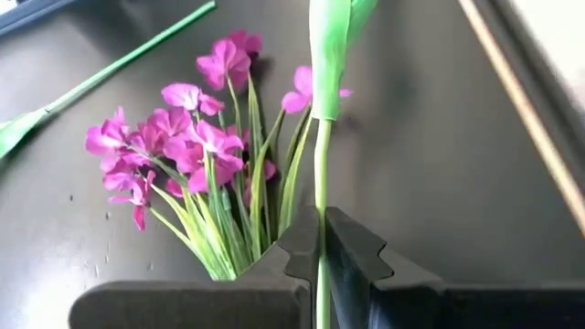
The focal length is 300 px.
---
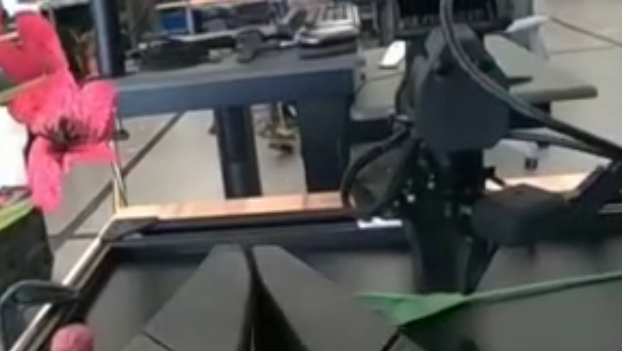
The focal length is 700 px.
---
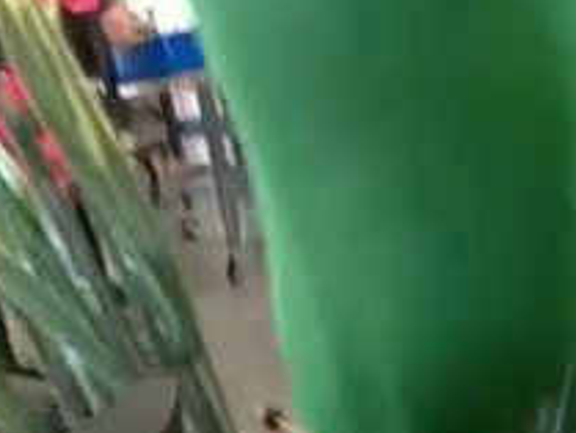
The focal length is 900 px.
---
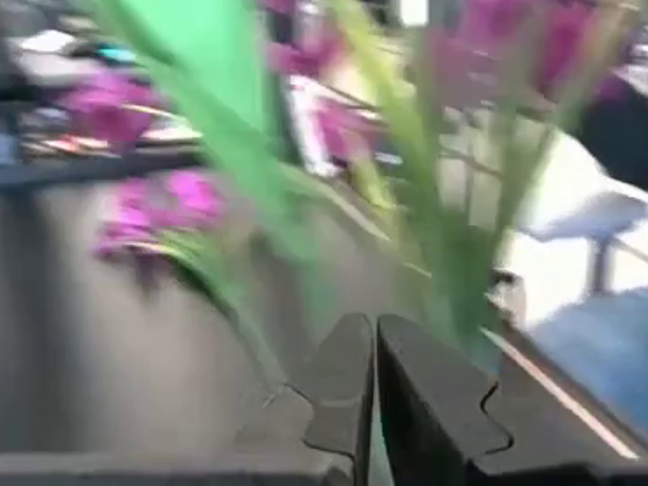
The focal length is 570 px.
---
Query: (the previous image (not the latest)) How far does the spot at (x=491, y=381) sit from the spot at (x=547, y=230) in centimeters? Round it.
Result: Measured in 3D, the distance from the spot at (x=547, y=230) to the spot at (x=491, y=381) is 1 cm.
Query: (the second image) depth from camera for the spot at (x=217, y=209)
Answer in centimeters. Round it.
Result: Seen from the camera, the spot at (x=217, y=209) lies at a depth of 88 cm.
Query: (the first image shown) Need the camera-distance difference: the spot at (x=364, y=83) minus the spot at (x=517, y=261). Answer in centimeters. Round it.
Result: From the viewpoint, the spot at (x=364, y=83) is farther than the spot at (x=517, y=261) by approximately 5 cm.
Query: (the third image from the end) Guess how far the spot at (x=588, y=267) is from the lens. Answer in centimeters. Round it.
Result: The image puts the spot at (x=588, y=267) at a depth of 69 cm.
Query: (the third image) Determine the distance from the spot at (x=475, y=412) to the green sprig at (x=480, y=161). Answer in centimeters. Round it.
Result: The vector from the spot at (x=475, y=412) to the green sprig at (x=480, y=161) has a length of 2 cm.
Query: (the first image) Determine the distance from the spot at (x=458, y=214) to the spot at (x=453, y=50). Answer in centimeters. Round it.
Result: The 3D distance between the spot at (x=458, y=214) and the spot at (x=453, y=50) comes to 10 cm.
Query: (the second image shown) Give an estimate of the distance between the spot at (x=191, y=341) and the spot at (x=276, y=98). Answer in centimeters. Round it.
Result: The distance of the spot at (x=191, y=341) from the spot at (x=276, y=98) is about 103 cm.
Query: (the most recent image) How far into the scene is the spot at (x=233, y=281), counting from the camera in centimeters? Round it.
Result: The spot at (x=233, y=281) is at a depth of 49 cm.
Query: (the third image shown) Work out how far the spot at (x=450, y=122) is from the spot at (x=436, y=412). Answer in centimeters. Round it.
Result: The straight-line distance between the spot at (x=450, y=122) and the spot at (x=436, y=412) is 2 cm.
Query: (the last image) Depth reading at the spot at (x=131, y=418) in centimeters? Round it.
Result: The distance from the camera to the spot at (x=131, y=418) comes out to 34 cm.
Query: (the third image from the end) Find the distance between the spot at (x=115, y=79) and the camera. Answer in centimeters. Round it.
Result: The spot at (x=115, y=79) has a depth from the camera of 115 cm.
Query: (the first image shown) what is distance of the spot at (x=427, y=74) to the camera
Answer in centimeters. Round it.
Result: From where the picture was taken, the spot at (x=427, y=74) is about 18 cm away.
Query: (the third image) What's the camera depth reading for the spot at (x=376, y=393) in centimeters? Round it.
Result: Measured from the camera, the spot at (x=376, y=393) is 6 cm away.
